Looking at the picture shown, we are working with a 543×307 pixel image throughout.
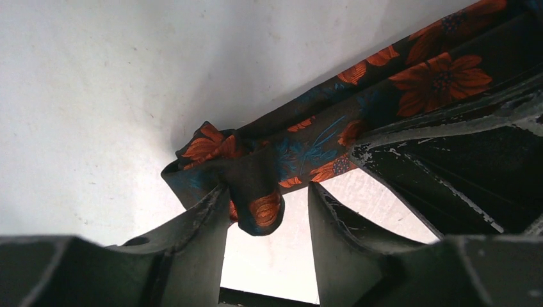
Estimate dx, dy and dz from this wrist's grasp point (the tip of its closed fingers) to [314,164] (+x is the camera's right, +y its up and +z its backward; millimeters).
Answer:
(27, 12, -12)

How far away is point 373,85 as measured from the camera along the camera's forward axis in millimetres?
140

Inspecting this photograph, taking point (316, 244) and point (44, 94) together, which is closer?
point (316, 244)

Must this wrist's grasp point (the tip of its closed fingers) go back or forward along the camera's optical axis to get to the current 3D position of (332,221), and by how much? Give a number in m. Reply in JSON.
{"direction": "back", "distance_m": 0.060}

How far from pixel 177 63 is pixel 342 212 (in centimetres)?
11.1

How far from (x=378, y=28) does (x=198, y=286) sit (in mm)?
136

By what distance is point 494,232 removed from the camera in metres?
0.098

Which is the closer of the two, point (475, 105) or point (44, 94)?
point (475, 105)

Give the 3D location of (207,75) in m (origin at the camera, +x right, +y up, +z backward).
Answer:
(-0.035, 0.042, -0.147)

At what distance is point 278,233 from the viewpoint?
8.01 inches

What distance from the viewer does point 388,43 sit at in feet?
0.452

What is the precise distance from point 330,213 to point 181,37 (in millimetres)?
111

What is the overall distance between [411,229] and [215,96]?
16.7 centimetres

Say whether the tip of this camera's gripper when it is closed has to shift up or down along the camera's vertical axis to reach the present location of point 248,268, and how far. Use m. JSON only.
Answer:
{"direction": "down", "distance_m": 0.076}

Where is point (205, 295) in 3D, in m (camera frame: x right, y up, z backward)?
(-0.022, -0.045, -0.088)

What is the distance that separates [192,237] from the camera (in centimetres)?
7.5

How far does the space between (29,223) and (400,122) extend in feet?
0.848

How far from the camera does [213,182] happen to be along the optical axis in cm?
13.5

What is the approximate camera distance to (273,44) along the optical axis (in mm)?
139

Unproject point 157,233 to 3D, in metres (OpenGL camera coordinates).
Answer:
(-0.033, -0.023, -0.078)

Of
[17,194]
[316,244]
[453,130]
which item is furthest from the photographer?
[17,194]

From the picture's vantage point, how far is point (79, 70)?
0.145 m

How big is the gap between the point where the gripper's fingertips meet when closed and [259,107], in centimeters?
4.5

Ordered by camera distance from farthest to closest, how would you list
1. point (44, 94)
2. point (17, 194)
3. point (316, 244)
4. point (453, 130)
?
point (17, 194) > point (44, 94) > point (316, 244) > point (453, 130)

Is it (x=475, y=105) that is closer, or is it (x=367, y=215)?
(x=475, y=105)

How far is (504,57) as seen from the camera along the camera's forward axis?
125 millimetres

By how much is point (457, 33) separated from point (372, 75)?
41 mm
